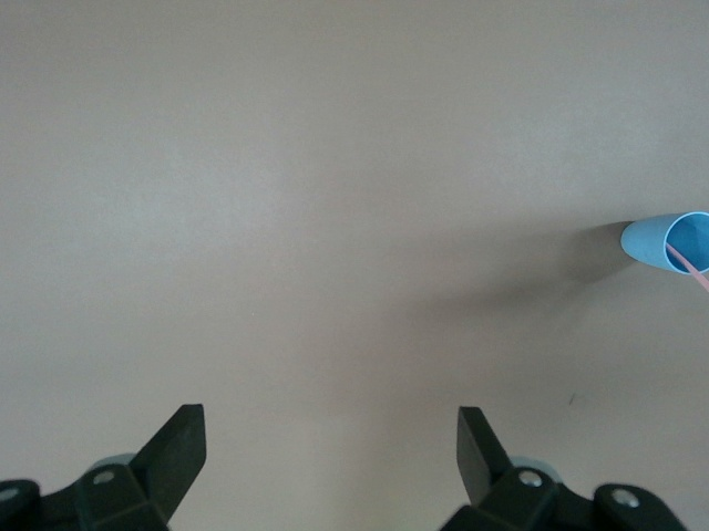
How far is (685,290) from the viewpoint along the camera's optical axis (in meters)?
0.633

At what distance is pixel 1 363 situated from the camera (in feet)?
2.053

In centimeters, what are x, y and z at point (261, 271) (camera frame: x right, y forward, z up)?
(-13.8, 61.7, -0.2)

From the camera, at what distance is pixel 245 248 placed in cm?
61.2

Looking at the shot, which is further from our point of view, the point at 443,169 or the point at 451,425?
the point at 451,425

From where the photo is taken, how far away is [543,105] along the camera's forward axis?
0.596 metres

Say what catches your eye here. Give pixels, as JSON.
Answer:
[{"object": "cup", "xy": [667, 240]}]

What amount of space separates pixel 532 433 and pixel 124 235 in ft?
2.207

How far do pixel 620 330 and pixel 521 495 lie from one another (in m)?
0.646

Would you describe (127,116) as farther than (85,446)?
No

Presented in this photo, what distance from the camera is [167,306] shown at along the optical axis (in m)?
0.620

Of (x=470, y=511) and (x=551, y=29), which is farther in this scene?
(x=551, y=29)

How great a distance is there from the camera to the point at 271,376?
0.637 m

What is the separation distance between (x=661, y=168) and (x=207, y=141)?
645mm

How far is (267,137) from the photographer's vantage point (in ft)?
1.948

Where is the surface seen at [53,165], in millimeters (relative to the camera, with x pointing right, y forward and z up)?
(-424, 593, 146)

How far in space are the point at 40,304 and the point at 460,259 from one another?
2.006 feet

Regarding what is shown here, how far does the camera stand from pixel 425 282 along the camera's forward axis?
2.047 ft
